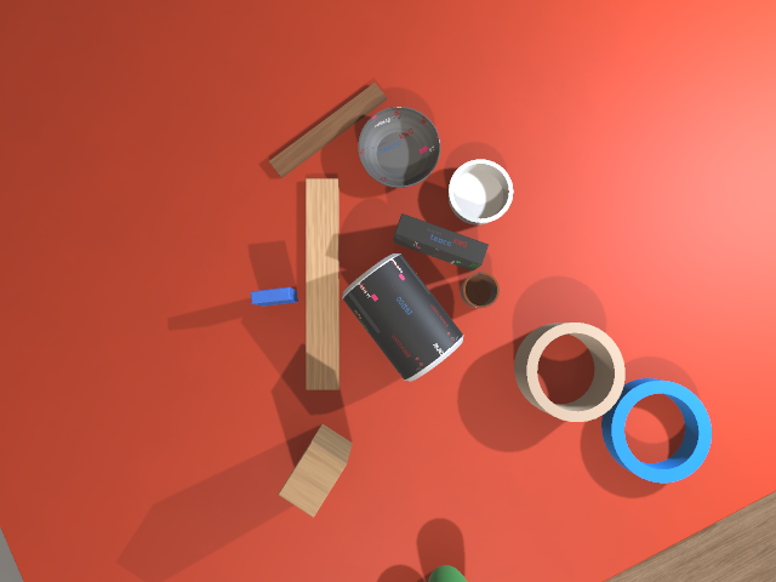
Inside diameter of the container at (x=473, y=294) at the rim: 3.3 centimetres
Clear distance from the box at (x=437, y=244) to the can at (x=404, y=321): 1.5 centimetres
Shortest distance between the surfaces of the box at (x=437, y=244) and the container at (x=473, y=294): 0.4 centimetres
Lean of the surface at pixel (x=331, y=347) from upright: 89 degrees
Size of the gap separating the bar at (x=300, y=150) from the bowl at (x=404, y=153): 1.9 centimetres
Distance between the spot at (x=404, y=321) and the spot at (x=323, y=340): 10.8 centimetres
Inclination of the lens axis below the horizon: 86 degrees
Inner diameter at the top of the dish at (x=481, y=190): 5.9 centimetres
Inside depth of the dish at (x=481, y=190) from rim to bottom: 1.8 centimetres
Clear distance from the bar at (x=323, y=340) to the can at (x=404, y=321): 1.5 centimetres
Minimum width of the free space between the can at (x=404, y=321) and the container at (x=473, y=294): 2.6 centimetres
